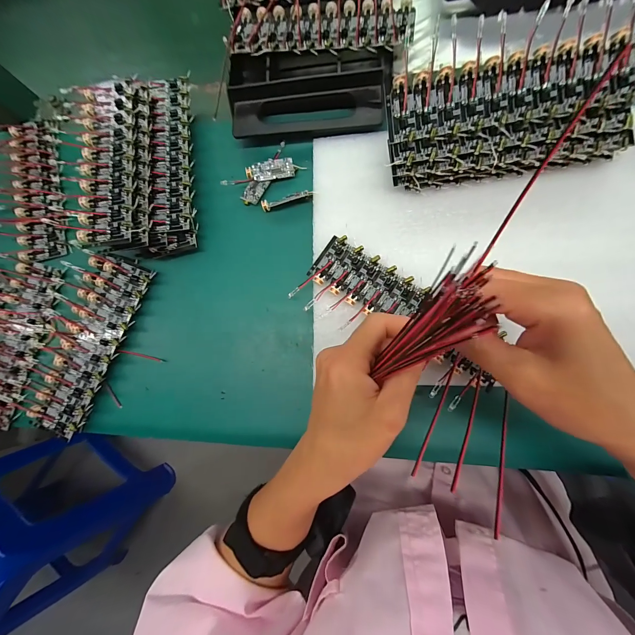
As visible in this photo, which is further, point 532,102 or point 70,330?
point 70,330

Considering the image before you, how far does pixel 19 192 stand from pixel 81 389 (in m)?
0.221

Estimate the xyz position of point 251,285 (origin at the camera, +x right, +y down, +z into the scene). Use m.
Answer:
(-0.061, -0.029, 0.262)

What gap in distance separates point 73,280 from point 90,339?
62mm

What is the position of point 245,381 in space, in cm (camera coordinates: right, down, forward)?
(-6.2, 5.6, 24.9)

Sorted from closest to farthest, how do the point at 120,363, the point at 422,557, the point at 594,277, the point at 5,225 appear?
the point at 422,557 → the point at 594,277 → the point at 120,363 → the point at 5,225

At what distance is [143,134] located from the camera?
25.9 cm

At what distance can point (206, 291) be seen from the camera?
0.262 meters

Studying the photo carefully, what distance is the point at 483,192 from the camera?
23.3cm

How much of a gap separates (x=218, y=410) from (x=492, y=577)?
22.4 cm

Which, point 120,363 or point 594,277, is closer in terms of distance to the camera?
point 594,277

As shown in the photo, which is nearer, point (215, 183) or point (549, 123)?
point (549, 123)

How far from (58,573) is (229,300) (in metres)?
1.187

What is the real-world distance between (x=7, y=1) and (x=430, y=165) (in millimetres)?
864

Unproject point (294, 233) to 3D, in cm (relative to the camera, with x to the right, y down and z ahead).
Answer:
(-2.1, -7.7, 26.0)

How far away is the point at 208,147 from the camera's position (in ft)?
0.893

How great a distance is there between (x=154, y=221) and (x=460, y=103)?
0.848 feet

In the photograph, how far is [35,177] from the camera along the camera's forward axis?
0.980ft

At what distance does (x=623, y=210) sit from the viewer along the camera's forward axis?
0.218m

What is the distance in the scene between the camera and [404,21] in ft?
0.771

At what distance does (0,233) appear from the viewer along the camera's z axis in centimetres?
28.2

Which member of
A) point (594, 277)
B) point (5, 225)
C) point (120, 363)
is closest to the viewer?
point (594, 277)

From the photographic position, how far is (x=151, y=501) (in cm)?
93.9
